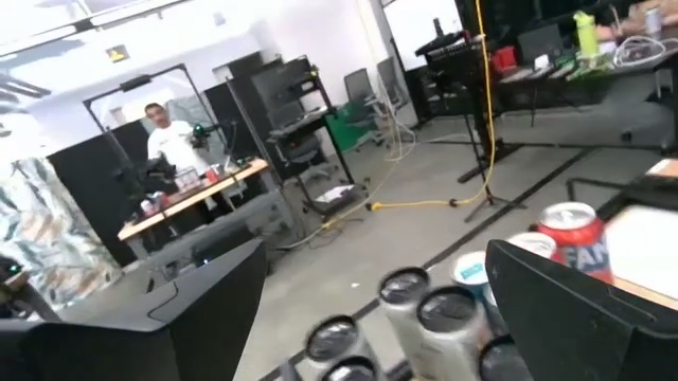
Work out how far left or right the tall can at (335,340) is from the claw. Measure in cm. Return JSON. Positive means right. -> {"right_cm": -1.7}
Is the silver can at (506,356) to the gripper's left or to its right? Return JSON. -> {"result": "right"}
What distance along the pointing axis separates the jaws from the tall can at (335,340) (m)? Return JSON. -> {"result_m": 0.145}
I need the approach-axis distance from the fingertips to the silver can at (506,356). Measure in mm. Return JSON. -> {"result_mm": 77}
